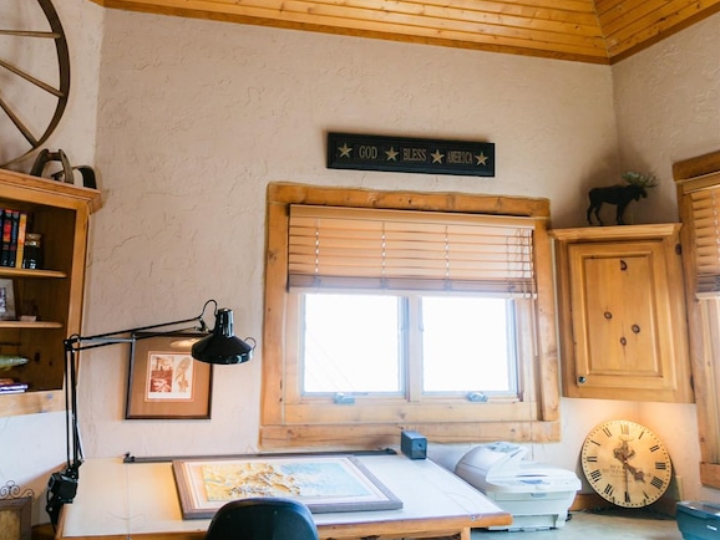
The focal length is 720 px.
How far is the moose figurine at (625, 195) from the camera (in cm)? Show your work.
Edge pixels: (590, 188), (654, 188)
Physical span ≈ 34.2 cm
Span in pixels = 654 − 590 = 64 px
Depth = focal length × physical span / span in pixels = 720 × 34.2 / 64 = 384.8 cm
